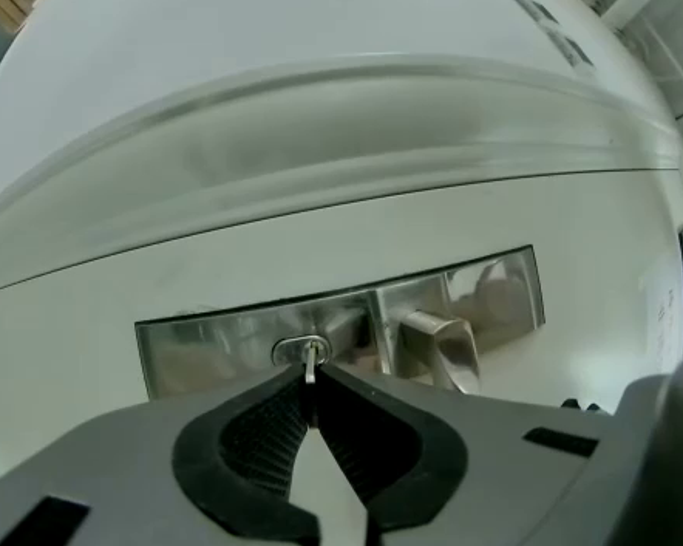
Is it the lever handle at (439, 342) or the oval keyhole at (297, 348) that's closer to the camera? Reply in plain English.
In this photo, of the lever handle at (439, 342) and the oval keyhole at (297, 348), the one closer to the camera is the lever handle.
